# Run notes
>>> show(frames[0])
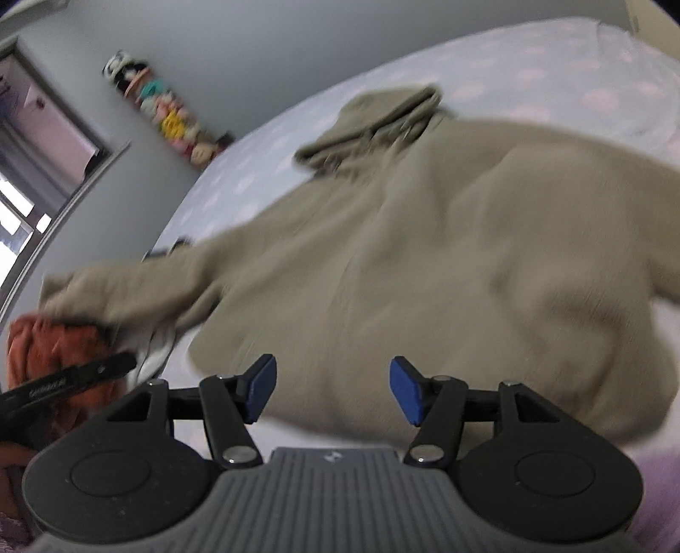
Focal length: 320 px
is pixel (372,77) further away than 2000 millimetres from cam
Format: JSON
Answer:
{"estimate": false}
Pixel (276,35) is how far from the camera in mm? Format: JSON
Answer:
{"estimate_mm": 1378}
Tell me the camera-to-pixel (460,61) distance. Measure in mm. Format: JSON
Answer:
{"estimate_mm": 609}
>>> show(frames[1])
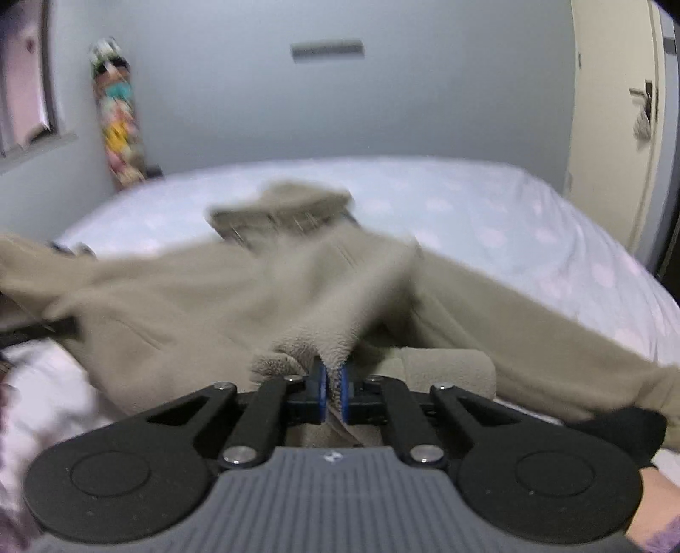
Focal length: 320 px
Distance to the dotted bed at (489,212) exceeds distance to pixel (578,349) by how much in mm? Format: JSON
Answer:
{"estimate_mm": 327}
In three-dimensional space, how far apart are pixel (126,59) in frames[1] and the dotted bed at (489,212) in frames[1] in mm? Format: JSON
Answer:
{"estimate_mm": 2339}
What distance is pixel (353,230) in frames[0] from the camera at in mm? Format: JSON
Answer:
{"estimate_mm": 412}
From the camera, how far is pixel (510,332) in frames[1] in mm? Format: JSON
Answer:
{"estimate_mm": 343}
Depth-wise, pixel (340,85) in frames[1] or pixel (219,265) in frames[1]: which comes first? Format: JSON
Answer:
{"estimate": "pixel (219,265) in frames[1]"}
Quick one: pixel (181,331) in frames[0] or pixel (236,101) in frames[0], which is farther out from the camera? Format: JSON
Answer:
{"estimate": "pixel (236,101) in frames[0]"}
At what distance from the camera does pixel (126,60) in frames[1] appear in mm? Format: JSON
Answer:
{"estimate_mm": 1378}
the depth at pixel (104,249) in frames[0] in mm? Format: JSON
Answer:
{"estimate_mm": 1442}
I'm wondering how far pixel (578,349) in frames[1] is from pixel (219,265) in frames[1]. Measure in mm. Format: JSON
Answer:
{"estimate_mm": 542}
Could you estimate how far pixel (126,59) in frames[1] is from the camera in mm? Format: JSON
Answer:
{"estimate_mm": 1378}
